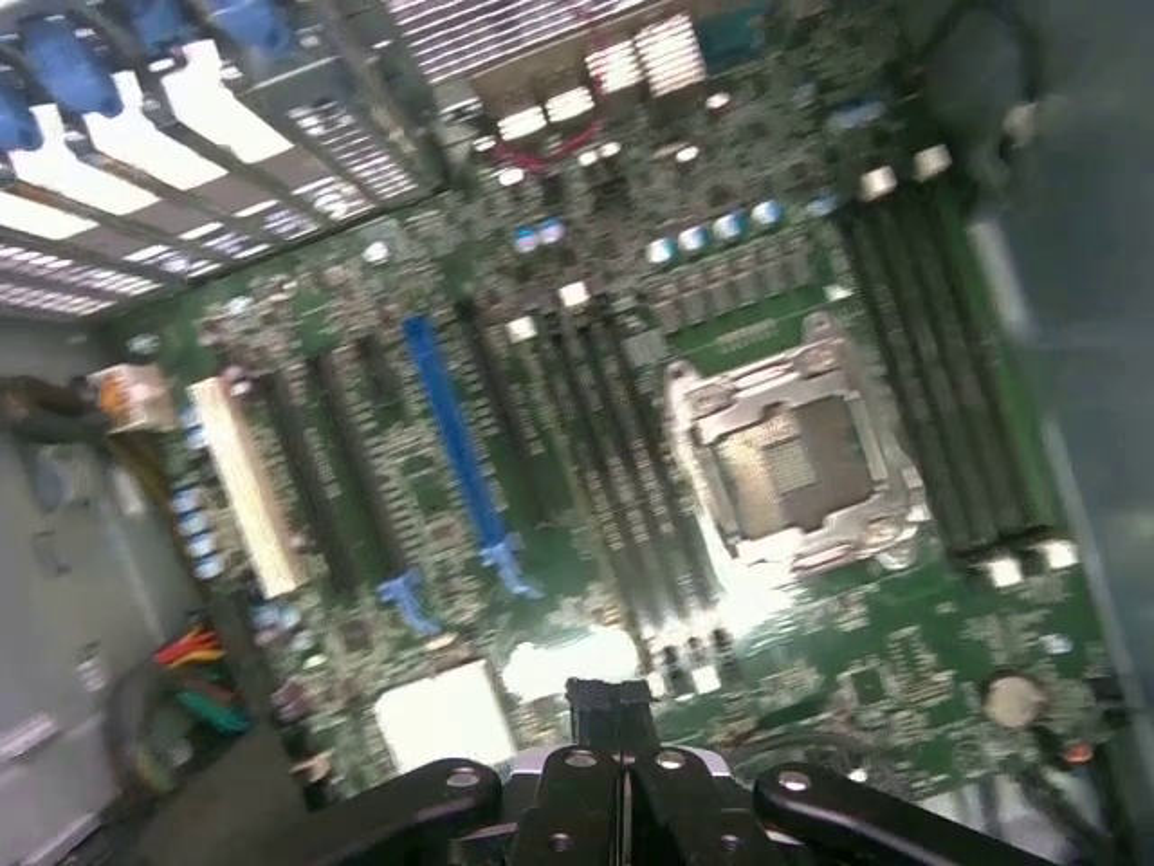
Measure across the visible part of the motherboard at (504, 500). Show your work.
Physical size ≈ 31.9 cm
Opposite edges: (214, 595), (1001, 338)
Apparent size = √((1001 - 214)² + (595 - 338)²) = 828 px
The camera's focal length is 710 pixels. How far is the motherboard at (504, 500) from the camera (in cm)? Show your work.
Distance from the camera = focal length × physical size / apparent size = 710 × 31.9 / 828 = 27.4 cm
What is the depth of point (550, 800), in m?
0.088
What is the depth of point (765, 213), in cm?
25.9
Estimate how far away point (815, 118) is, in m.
0.263
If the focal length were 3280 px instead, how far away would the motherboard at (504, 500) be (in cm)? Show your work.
Distance from the camera = focal length × physical size / apparent size = 3280 × 31.9 / 828 = 126.4 cm
